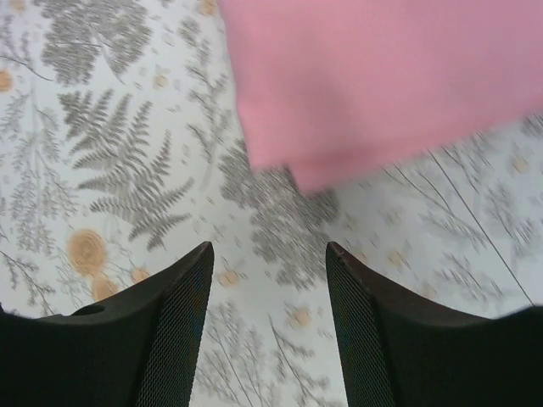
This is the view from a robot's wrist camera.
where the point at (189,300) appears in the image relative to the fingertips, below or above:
below
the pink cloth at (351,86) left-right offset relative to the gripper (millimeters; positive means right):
54
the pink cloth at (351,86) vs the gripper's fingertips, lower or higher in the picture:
higher
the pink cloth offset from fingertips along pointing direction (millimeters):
122
